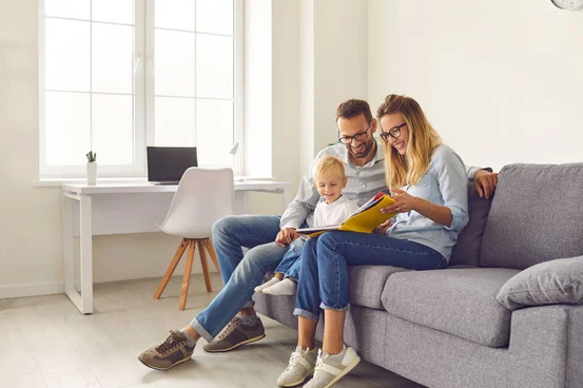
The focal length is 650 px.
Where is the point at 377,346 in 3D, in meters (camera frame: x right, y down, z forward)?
(0.29, 0.51, 2.18)

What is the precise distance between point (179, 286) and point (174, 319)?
859 mm

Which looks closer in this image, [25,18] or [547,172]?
[547,172]

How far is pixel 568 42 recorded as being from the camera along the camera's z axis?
3.16m

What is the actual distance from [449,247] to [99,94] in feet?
8.94

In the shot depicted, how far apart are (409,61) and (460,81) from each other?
0.50m

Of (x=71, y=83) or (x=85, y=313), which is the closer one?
(x=85, y=313)

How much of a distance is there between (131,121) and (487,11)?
7.63ft

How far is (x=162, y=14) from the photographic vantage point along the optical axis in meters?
4.42

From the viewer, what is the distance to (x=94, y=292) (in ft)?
12.7

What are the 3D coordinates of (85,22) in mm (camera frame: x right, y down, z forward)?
(-1303, -1086, 4176)

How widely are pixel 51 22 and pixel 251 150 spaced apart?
1.56m

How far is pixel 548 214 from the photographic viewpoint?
7.26ft

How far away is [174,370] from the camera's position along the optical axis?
243 cm

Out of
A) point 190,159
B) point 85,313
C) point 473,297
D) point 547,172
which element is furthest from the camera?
point 190,159

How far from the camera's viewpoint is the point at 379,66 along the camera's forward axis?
4521 mm

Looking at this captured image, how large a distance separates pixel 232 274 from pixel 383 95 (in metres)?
2.29

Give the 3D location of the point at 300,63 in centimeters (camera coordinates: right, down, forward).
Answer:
(7, -91, 460)

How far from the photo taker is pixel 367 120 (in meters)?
2.58

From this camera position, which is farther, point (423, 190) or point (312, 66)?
point (312, 66)

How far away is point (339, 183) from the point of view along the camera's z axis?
2539mm

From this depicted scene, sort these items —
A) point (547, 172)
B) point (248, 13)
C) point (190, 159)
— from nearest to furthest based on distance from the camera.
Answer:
point (547, 172), point (190, 159), point (248, 13)

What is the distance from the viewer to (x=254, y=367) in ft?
8.10
